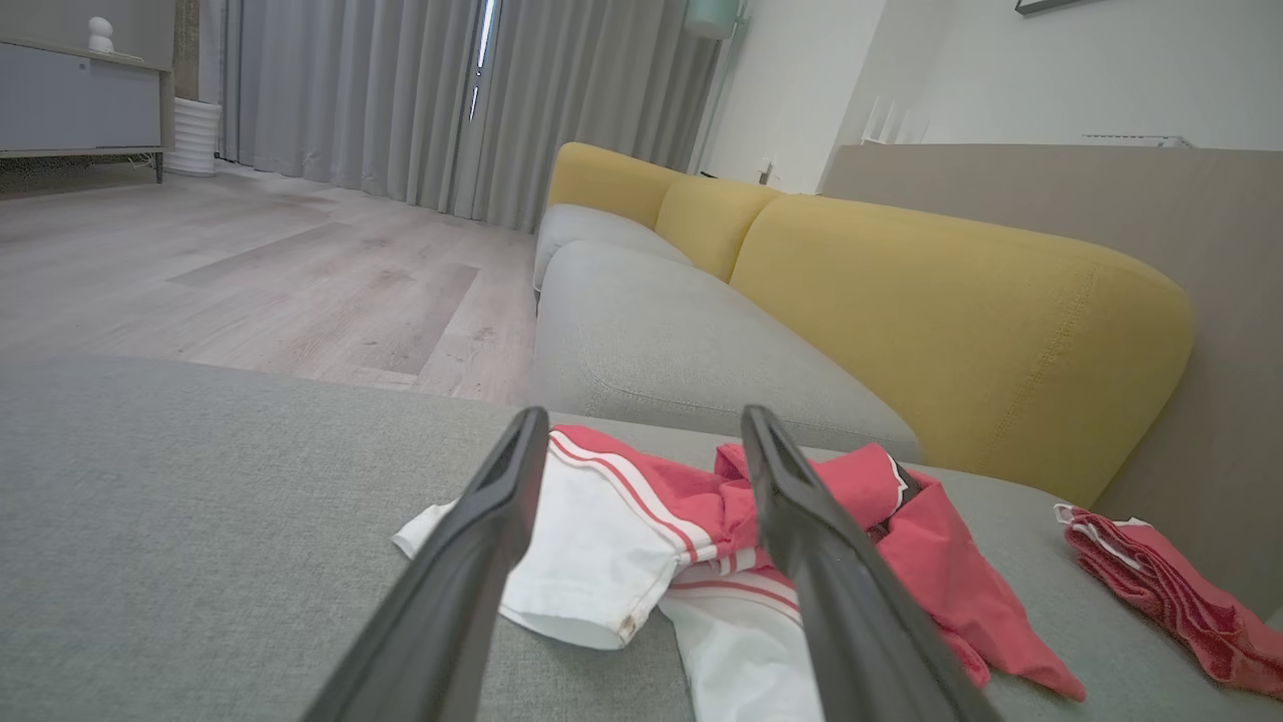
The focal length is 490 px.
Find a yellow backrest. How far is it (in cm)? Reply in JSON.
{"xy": [1013, 332], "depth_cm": 69.5}
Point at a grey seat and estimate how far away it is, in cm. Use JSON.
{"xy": [662, 352], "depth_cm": 68.9}
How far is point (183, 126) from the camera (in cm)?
221.8
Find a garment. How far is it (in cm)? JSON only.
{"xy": [1129, 555], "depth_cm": 36.3}
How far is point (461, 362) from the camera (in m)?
1.290
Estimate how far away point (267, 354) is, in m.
1.066
